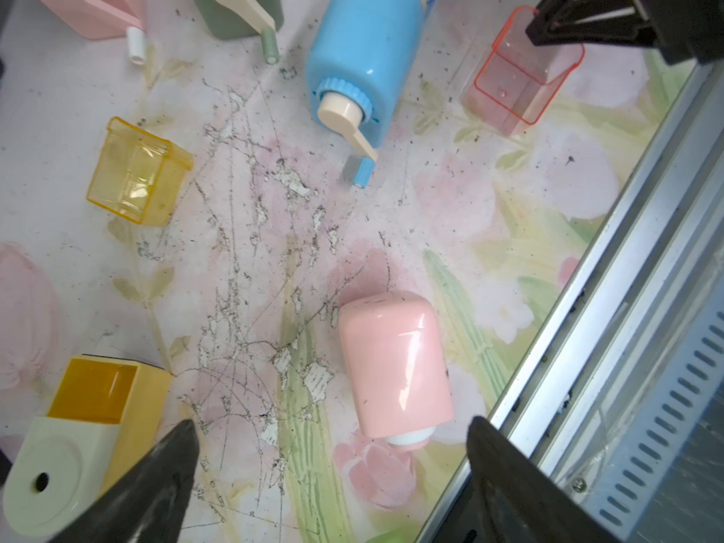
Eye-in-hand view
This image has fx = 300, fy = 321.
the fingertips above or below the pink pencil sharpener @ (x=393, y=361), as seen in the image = Below
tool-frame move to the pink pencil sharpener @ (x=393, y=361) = Right: 3.1 centimeters, down: 2.5 centimeters and forward: 5.7 centimeters
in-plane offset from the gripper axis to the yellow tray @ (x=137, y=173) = Left: 15.5 centimeters and up: 3.9 centimeters
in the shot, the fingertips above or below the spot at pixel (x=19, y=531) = Above
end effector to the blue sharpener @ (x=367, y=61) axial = 11.8 centimeters
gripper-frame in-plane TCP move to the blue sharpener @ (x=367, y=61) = Right: 1.7 centimeters and up: 10.4 centimeters
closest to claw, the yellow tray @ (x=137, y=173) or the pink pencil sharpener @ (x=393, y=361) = The pink pencil sharpener
